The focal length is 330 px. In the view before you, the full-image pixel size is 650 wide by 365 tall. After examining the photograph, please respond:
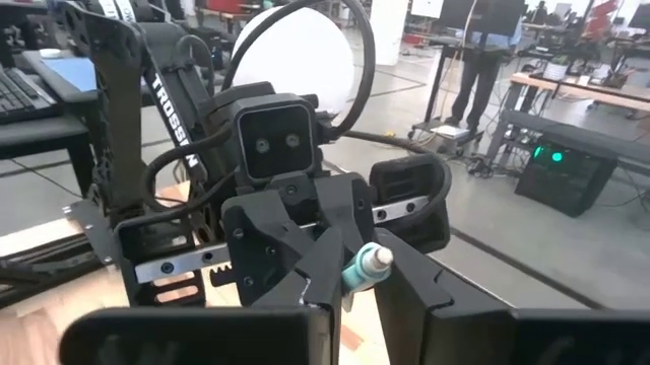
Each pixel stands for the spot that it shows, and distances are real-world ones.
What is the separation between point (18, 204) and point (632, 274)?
3728 mm

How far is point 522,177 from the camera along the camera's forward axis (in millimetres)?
2723

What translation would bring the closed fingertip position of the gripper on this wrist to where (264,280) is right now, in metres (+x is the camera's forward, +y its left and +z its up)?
(0.053, 0.041, -0.029)

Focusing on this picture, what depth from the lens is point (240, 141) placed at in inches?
7.40

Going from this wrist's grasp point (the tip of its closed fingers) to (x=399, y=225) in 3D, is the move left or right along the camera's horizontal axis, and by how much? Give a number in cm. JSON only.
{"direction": "right", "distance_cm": 3.5}

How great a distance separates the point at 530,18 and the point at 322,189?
3.784m

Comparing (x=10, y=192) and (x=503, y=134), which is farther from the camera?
(x=503, y=134)

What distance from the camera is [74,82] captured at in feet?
2.907

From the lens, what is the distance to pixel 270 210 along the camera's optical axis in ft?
0.516

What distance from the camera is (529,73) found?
2.678 m

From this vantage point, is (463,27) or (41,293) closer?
(41,293)

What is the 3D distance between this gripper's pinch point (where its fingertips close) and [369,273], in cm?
2.4

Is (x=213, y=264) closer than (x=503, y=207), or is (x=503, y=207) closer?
(x=213, y=264)

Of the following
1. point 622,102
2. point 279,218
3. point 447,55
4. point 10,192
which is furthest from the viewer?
point 447,55

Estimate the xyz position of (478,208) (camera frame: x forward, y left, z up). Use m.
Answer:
(2.483, -1.149, -0.183)

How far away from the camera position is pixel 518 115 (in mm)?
2776

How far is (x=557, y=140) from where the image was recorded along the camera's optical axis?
2476 millimetres

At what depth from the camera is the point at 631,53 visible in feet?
9.319

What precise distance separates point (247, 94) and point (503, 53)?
3258 millimetres

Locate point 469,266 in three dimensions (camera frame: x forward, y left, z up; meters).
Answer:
(1.909, -0.831, -0.478)

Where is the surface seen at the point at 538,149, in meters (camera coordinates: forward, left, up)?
(2.584, -1.675, 0.274)

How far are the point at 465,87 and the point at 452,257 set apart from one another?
1930mm

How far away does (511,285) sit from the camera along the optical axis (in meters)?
1.799

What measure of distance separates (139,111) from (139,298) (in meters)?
0.339

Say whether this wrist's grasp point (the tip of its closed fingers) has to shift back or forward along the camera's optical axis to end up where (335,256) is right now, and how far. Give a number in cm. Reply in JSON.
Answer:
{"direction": "back", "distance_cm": 2.7}

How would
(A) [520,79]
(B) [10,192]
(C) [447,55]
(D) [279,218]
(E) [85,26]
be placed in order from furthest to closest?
(C) [447,55]
(A) [520,79]
(B) [10,192]
(E) [85,26]
(D) [279,218]

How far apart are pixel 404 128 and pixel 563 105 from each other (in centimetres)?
140.3
